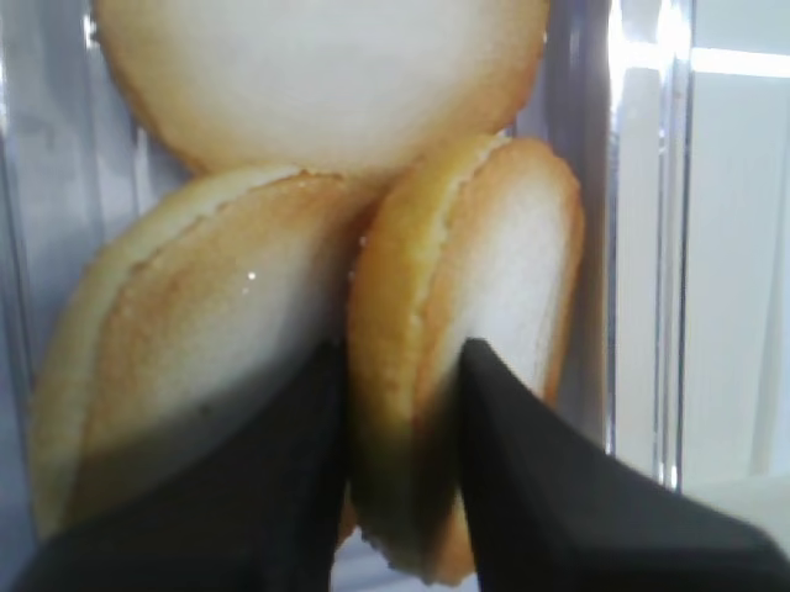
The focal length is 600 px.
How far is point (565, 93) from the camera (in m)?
0.172
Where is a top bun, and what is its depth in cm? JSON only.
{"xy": [338, 85], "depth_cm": 12.9}
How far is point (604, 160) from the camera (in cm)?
18.1
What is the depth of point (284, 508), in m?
0.063
